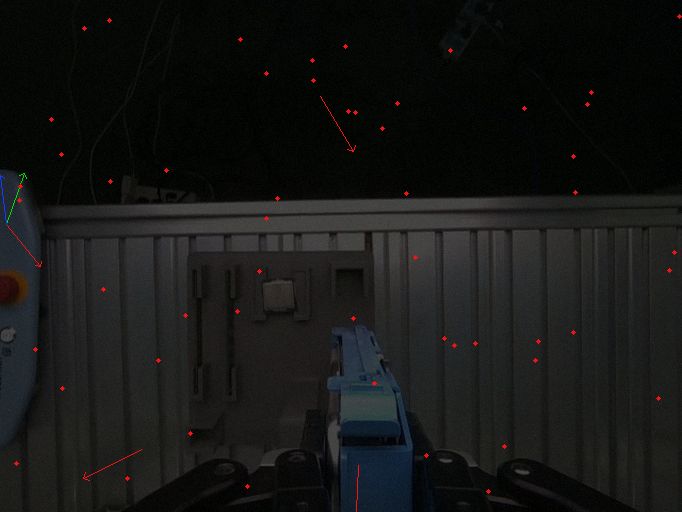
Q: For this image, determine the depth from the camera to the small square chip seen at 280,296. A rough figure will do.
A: The small square chip seen at 280,296 sits about 18 in away.
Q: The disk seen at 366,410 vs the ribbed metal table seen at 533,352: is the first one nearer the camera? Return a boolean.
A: true
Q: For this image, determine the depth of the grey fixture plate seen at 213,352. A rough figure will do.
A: The camera is 18 in from the grey fixture plate seen at 213,352.
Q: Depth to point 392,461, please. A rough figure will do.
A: About 5 in.
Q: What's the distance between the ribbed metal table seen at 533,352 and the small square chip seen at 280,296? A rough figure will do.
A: About 12 in apart.
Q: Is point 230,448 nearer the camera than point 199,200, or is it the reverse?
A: Point 230,448 sits closer.
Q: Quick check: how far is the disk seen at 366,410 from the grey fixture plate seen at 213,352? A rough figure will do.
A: About 15 in, straight-line.
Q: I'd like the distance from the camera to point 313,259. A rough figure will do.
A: Roughly 18 in.
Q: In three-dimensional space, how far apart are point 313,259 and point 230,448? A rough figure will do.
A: Straight line: 9 in.
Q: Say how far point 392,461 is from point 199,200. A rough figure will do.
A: I get 51 in.
